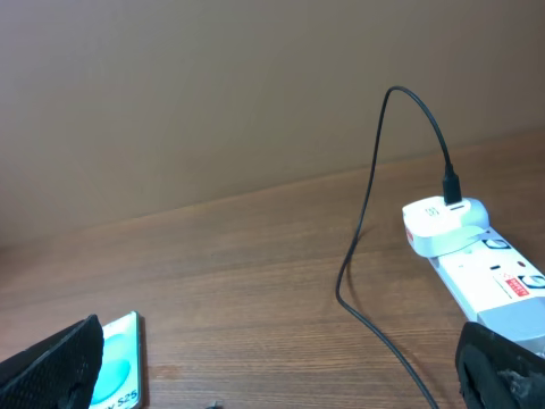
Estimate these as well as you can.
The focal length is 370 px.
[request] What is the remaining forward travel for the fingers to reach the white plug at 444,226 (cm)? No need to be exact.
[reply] Still 21 centimetres.
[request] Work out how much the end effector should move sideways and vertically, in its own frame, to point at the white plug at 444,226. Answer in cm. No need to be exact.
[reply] Shift 14 centimetres right and 8 centimetres down.
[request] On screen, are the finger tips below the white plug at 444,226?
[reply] Yes.
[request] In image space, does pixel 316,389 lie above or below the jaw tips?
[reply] In the photo, pixel 316,389 is below the jaw tips.
